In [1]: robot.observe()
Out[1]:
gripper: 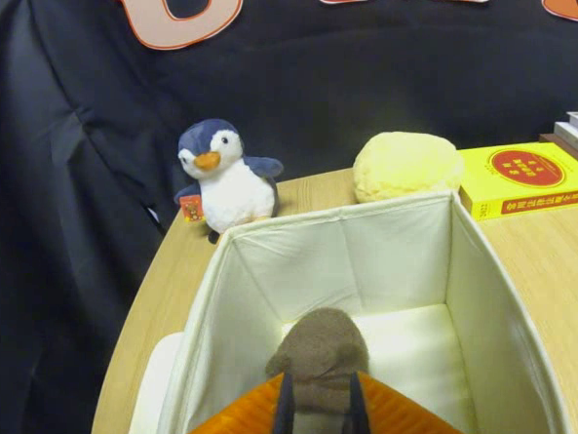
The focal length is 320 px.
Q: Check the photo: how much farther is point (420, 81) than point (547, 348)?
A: Around 35.9 centimetres, I think.
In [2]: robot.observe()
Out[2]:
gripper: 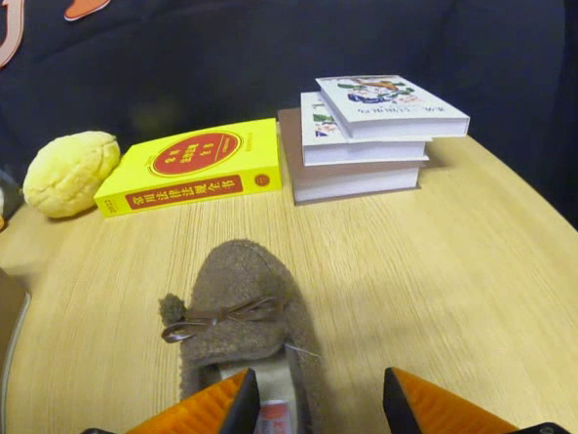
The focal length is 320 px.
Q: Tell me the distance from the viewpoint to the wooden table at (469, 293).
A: Approximately 23.3 centimetres.
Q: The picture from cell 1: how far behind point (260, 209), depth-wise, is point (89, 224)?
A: Roughly 23.6 centimetres farther from the camera.
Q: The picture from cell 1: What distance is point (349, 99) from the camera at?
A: Roughly 62.1 centimetres from the viewpoint.
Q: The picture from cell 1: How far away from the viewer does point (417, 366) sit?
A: Close to 24.5 centimetres.
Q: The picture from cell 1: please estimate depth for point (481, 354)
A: Looks like 18.2 centimetres.
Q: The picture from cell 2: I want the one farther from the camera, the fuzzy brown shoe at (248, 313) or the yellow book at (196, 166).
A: The yellow book is the more distant one.
